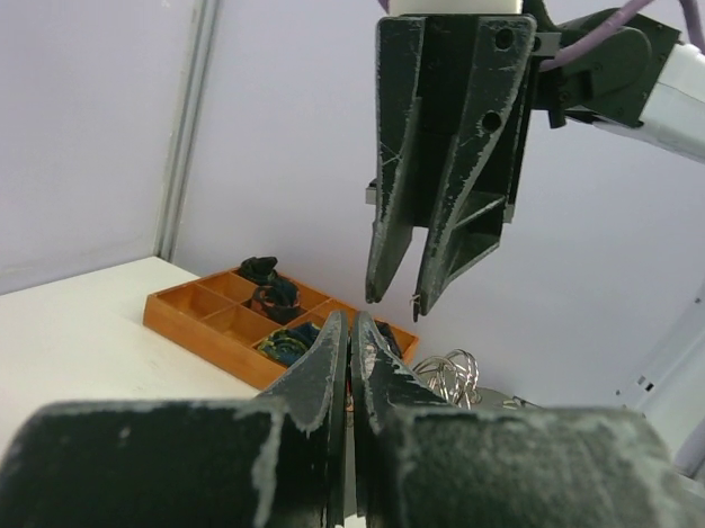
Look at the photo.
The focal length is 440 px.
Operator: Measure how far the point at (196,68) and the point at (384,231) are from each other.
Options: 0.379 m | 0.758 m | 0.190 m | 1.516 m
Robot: 0.758 m
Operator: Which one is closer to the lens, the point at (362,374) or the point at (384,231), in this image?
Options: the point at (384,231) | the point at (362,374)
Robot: the point at (362,374)
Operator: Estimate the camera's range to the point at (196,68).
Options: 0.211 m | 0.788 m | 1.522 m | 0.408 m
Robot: 0.788 m
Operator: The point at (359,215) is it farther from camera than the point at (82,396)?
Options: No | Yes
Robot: Yes
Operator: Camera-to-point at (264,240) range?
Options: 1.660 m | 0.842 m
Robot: 0.842 m
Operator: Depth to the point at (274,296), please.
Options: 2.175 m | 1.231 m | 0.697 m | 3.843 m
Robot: 0.697 m
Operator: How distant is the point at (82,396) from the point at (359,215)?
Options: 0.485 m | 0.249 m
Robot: 0.485 m
